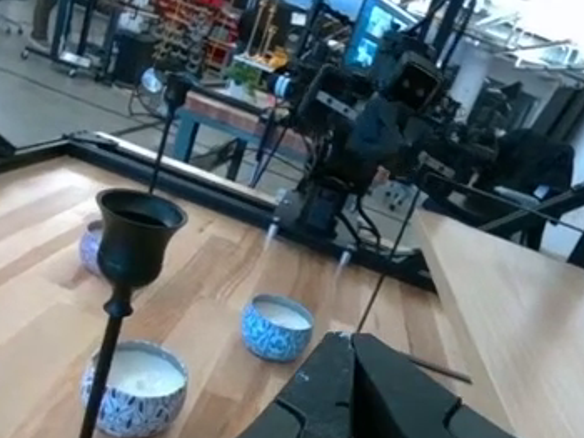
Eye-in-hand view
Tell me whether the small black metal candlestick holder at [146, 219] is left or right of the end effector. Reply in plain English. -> With respect to the fingers, the small black metal candlestick holder at [146, 219] is located on the left.
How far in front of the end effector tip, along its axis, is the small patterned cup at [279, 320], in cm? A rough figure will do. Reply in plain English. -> The forward distance from the fingertips along the tool axis to the small patterned cup at [279, 320] is 34 cm.
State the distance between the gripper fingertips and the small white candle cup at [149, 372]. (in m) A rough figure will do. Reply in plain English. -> From the fingertips, the distance to the small white candle cup at [149, 372] comes to 0.26 m.
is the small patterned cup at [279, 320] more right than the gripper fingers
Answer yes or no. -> no
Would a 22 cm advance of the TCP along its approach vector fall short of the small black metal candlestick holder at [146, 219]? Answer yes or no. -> no
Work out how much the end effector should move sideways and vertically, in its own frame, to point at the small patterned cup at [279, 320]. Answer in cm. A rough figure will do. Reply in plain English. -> The in-plane displacement from the gripper axis to the small patterned cup at [279, 320] amounts to 3 cm left and 15 cm down.
